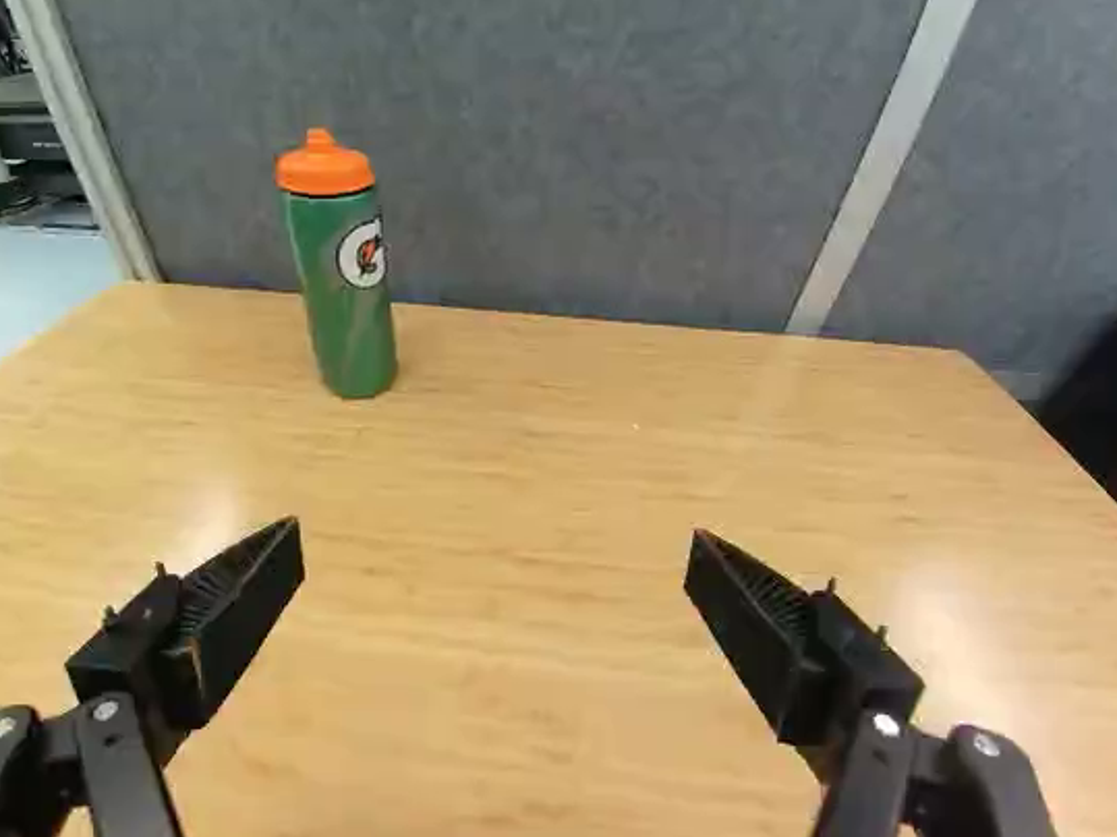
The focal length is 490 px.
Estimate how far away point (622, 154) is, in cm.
52.0
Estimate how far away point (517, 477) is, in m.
0.41
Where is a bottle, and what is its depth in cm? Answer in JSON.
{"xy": [347, 293], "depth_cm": 40.9}
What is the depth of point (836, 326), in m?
0.61
